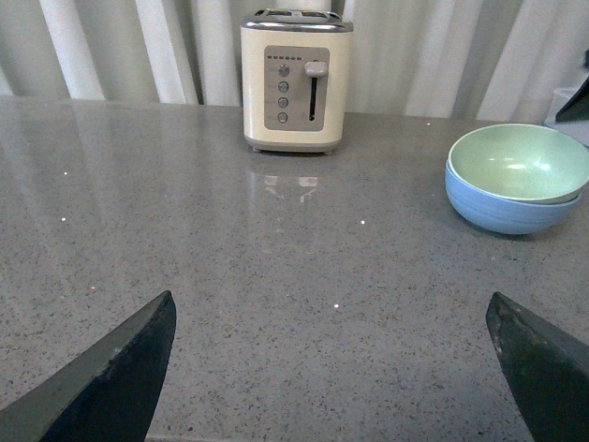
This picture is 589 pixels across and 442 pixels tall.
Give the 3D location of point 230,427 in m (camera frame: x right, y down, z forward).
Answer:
(-0.037, 0.121, 0.216)

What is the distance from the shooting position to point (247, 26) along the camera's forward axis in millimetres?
478

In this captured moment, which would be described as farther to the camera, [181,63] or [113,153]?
[181,63]

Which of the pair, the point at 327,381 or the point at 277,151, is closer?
the point at 327,381

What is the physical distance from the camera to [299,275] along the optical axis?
337 millimetres

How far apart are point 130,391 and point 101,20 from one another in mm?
850

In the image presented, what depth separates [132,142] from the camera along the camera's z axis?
608 millimetres

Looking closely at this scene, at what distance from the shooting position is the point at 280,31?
471 millimetres

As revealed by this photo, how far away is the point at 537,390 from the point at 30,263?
1.282 feet

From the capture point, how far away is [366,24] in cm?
69.9

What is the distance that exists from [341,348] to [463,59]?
668 millimetres

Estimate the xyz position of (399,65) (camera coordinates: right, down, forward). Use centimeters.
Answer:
(21.0, -31.2, 75.0)

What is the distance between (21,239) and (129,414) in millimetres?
377

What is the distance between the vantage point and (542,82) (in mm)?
745

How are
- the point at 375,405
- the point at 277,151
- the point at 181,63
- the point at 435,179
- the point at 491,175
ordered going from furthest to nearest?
the point at 181,63, the point at 277,151, the point at 435,179, the point at 491,175, the point at 375,405

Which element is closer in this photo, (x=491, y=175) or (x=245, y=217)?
(x=245, y=217)

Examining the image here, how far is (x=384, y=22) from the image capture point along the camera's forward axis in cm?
70.7

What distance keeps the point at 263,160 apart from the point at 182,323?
329 mm

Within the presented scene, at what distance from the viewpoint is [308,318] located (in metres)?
0.292

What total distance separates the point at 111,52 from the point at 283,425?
80.8cm

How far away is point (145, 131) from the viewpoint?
65.9cm

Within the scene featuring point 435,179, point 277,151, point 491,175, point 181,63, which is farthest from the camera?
point 181,63

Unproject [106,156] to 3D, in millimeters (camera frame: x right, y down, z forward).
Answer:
(-280, -96, 554)
